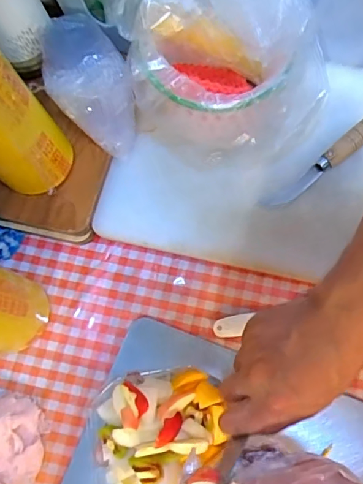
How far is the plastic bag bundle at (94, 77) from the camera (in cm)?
56.9
